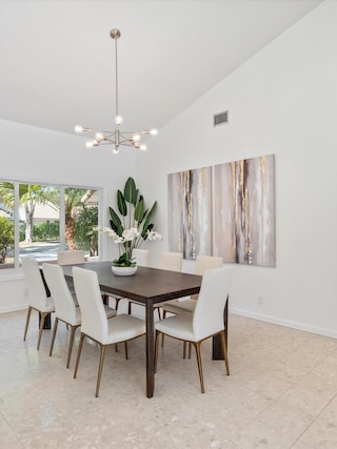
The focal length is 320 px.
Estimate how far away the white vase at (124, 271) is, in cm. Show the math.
Endpoints: (111, 268), (137, 269)
Physical size: about 27.3 cm
Size in pixels = sqrt((137 - 111)^2 + (269 - 268)^2) = 26 px
Distance = focal length * physical size / size in pixels = 320 * 27.3 / 26 = 336.0 cm
